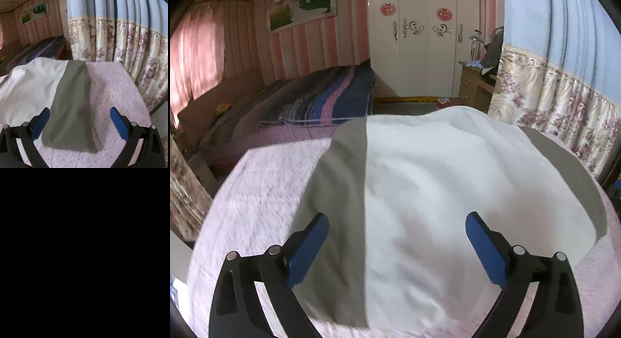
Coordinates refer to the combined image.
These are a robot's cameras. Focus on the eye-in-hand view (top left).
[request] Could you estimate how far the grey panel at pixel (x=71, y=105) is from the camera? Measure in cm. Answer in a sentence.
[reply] The distance between the lens and the grey panel at pixel (x=71, y=105) is 19.8cm.
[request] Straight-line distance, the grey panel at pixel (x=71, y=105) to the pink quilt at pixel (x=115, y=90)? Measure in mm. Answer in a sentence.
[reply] The segment joining the grey panel at pixel (x=71, y=105) and the pink quilt at pixel (x=115, y=90) has a length of 157mm.
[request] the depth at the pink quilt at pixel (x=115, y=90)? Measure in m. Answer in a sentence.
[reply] The distance from the camera to the pink quilt at pixel (x=115, y=90) is 0.259m.
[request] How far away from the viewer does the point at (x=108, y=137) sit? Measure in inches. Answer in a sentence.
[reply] The point at (x=108, y=137) sits 6.0in from the camera.
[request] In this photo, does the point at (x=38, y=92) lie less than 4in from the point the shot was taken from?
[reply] No.
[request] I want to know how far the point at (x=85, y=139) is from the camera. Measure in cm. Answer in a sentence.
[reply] The range from the camera to the point at (x=85, y=139) is 14.6cm.
